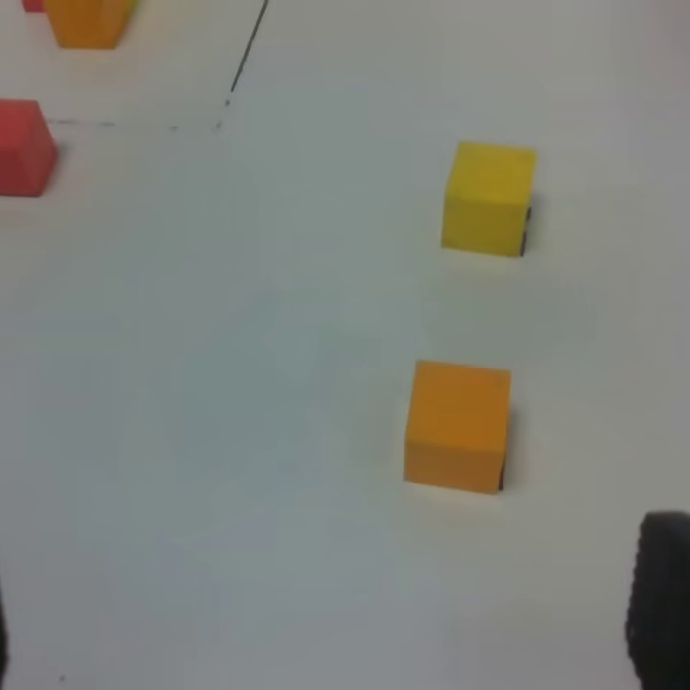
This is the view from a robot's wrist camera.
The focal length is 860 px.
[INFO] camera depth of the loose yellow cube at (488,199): 41.9 cm
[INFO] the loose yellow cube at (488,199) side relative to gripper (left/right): right
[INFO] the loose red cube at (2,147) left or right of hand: left
